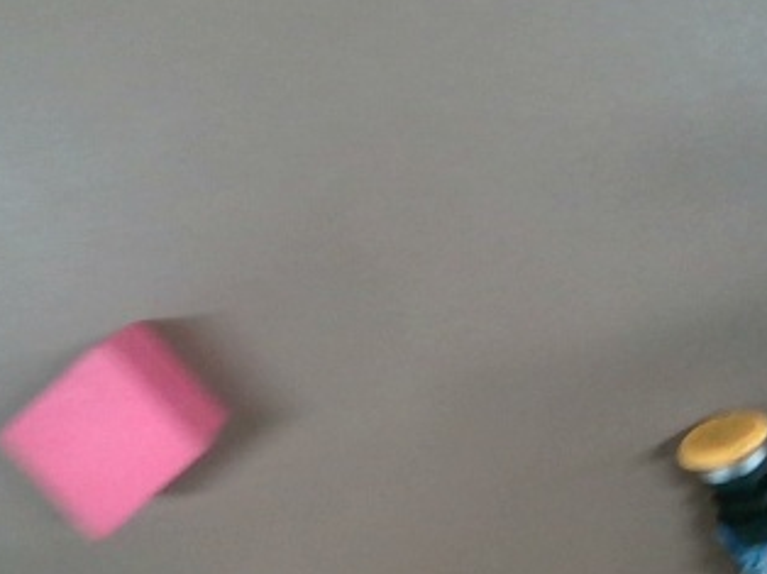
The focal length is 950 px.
**Question:** How far should the jaws open to grab the pink cube?
**Answer:** 78 mm.

**Question:** Quick one: depth of the pink cube?
**Answer:** 375 mm.

